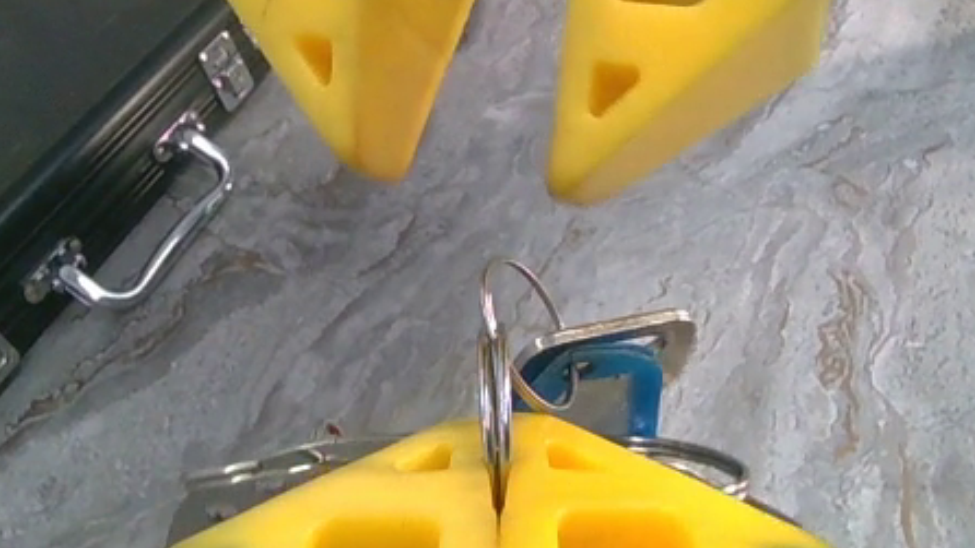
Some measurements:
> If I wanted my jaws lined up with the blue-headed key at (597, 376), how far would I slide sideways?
Roughly 0.5 inches right.
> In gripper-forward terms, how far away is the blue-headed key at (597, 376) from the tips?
I'd say 0.7 inches.
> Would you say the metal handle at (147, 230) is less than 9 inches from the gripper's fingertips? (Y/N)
N
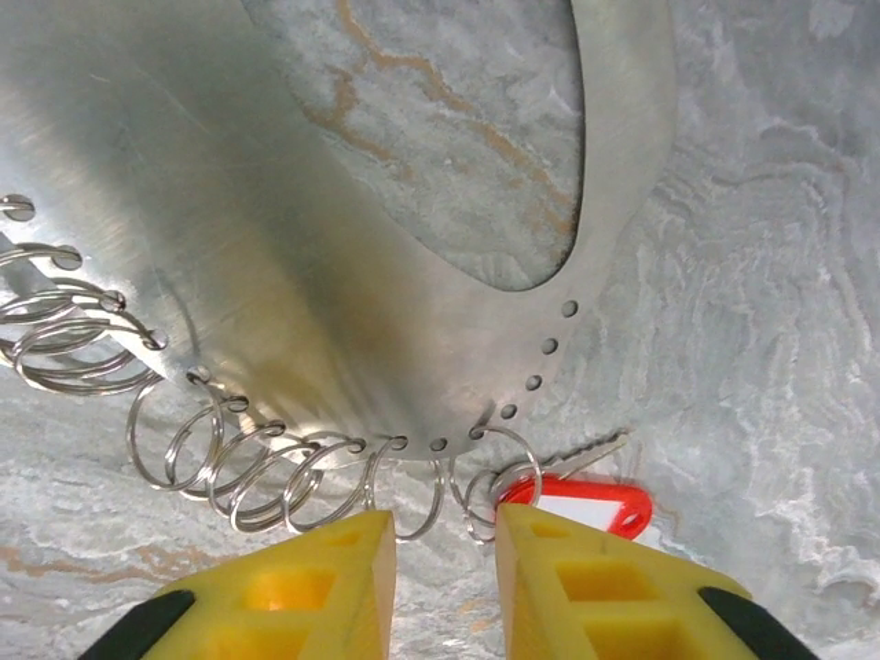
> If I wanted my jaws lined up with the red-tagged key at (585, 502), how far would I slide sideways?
Roughly 1.5 inches right.
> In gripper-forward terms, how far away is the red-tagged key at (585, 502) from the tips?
I'd say 1.6 inches.
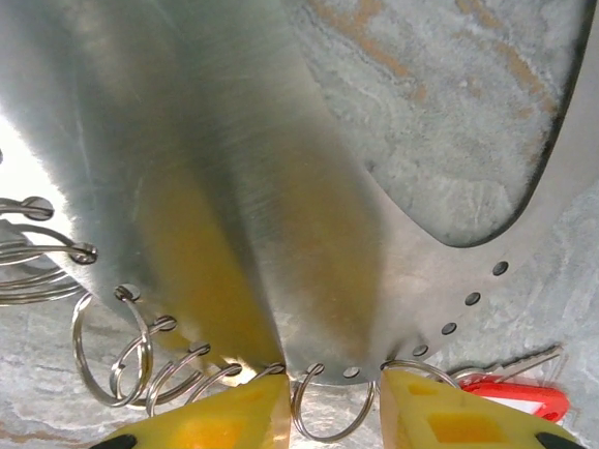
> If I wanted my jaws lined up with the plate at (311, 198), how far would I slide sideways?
Roughly 0.2 inches left.
